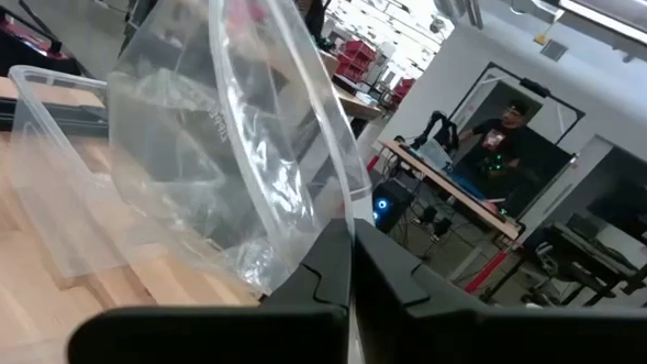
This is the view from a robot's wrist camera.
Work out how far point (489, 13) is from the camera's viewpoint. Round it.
4.8 metres
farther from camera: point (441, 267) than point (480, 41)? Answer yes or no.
no
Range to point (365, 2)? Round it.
5.3 metres
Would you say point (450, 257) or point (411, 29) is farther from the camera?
point (411, 29)
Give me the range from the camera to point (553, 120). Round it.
3.1 metres
